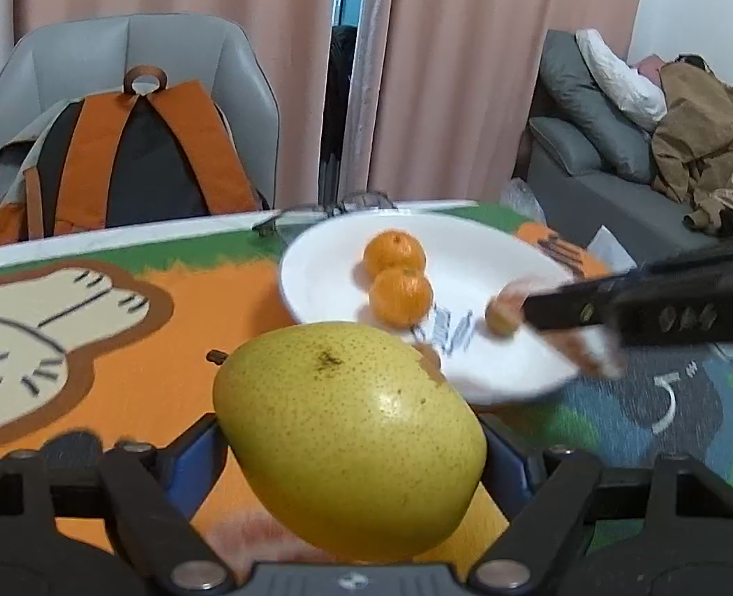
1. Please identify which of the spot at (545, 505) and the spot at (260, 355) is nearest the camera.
spot at (545, 505)
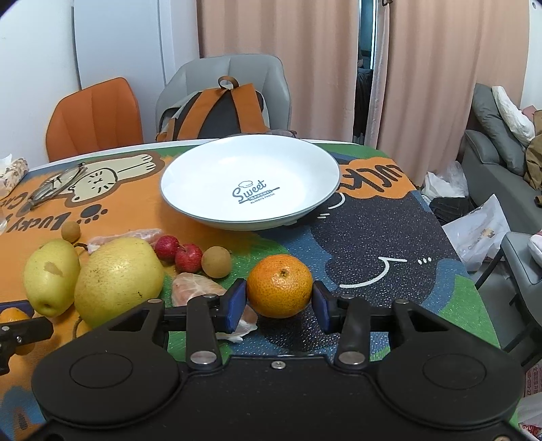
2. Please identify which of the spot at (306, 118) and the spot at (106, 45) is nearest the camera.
spot at (106, 45)
